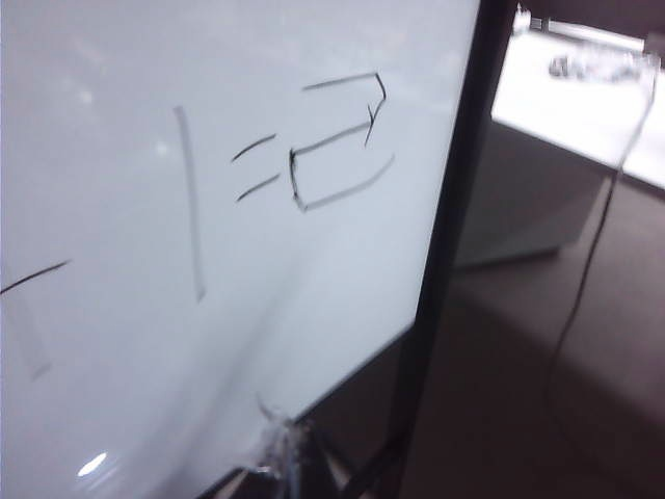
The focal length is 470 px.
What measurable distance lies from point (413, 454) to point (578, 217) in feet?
3.45

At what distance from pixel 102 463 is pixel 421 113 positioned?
34.7 centimetres

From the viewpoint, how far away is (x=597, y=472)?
116.2 centimetres

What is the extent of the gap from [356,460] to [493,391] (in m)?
0.44

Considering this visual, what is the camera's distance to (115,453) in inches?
12.72

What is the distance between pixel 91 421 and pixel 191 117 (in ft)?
0.65

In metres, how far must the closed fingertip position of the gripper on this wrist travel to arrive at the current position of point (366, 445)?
1.21

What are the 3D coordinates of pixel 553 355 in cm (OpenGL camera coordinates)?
(64.4, -31.7, -144.0)

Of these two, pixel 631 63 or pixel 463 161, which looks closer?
pixel 463 161

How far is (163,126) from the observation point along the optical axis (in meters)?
0.23

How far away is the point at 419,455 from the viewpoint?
46.93 inches

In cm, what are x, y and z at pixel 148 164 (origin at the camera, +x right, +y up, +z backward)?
(-9.6, 4.3, -23.4)

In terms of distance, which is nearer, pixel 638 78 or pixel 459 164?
pixel 459 164

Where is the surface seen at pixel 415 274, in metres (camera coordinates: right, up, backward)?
(0.084, -0.028, -0.539)

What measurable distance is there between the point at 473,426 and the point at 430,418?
0.11m

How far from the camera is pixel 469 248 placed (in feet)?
5.37

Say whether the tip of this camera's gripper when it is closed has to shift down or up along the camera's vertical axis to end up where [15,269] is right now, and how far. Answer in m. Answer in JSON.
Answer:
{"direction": "up", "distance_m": 0.029}

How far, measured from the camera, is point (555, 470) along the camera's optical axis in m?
1.17

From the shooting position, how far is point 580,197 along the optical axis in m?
1.62

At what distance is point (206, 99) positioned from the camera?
9.42 inches

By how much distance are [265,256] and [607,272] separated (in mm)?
1737

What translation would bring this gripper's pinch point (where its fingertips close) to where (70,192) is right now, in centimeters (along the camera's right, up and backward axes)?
(-11.3, 6.4, -11.9)

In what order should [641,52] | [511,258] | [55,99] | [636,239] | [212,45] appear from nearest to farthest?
[55,99] → [212,45] → [641,52] → [511,258] → [636,239]

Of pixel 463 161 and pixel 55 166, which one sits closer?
pixel 55 166

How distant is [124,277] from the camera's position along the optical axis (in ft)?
0.84

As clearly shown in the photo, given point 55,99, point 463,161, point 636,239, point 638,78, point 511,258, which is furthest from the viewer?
point 636,239

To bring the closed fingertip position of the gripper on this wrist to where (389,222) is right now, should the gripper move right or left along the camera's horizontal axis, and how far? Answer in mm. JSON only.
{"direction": "right", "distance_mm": 54}
